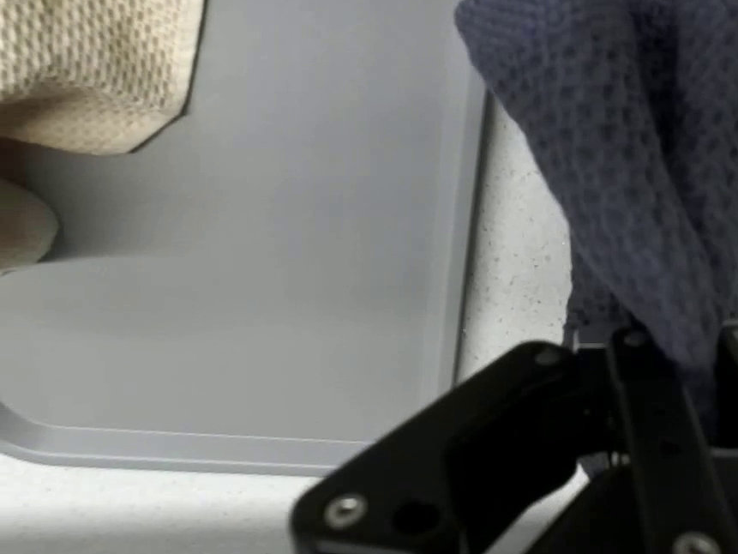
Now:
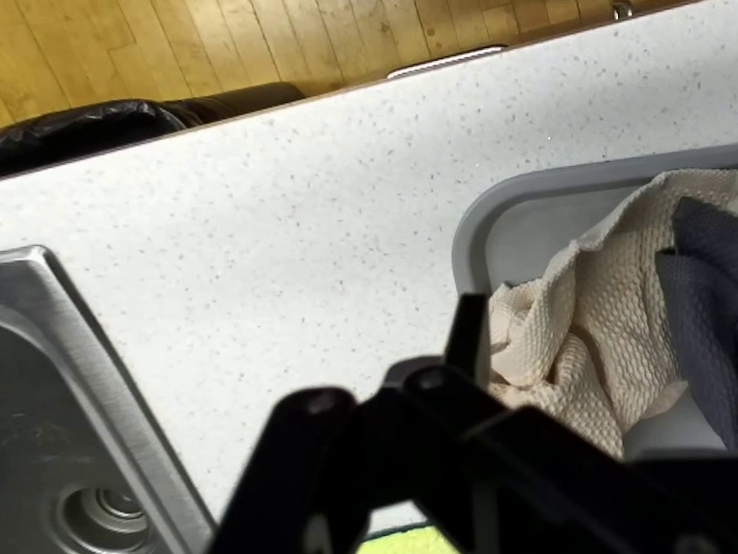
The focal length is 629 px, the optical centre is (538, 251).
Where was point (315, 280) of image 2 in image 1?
out of view
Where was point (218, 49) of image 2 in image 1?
out of view
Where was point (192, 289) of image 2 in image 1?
out of view
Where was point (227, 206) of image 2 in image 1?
out of view
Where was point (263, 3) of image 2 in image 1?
out of view
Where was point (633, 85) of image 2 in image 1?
out of view
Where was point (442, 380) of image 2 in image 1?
on the gripper
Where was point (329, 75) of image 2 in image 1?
out of view
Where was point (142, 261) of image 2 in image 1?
out of view
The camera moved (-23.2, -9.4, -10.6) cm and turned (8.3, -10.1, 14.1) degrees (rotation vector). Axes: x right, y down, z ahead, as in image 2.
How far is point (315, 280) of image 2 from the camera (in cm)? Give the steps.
Match in image 1: out of view, so can't triangulate
Depth ≈ 41.1 cm
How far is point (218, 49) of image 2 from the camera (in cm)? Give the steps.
Match in image 1: out of view, so can't triangulate
Depth ≈ 117.9 cm
